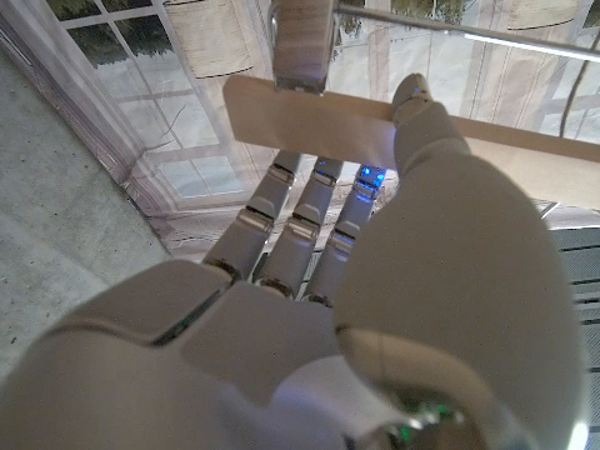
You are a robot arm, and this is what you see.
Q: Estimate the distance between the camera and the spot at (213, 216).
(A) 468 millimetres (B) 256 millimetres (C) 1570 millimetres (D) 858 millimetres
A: D
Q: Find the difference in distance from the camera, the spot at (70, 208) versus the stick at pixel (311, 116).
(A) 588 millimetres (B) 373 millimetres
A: A
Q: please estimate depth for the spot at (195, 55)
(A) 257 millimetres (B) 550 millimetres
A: B
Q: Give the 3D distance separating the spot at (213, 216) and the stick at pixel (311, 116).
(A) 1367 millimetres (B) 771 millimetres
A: B
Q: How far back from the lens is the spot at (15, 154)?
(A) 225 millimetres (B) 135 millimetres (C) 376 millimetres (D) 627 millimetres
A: D
